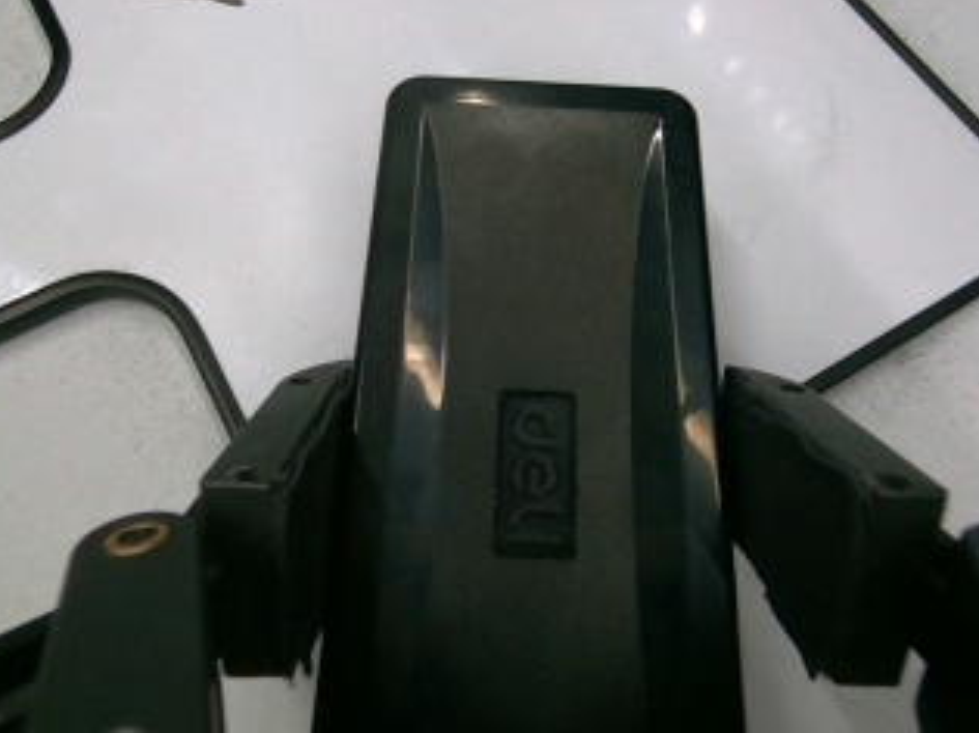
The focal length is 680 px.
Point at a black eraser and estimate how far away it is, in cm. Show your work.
Location: (533, 392)
Edges: (358, 403), (713, 403)
Size in pixels = 713 - 358 = 355 px
Physical size ~ 4.2 cm
Distance from the camera = focal length * physical size / size in pixels = 680 * 4.2 / 355 = 8.0 cm
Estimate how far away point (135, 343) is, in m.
0.123
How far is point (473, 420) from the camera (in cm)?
7.9
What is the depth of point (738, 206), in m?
0.132
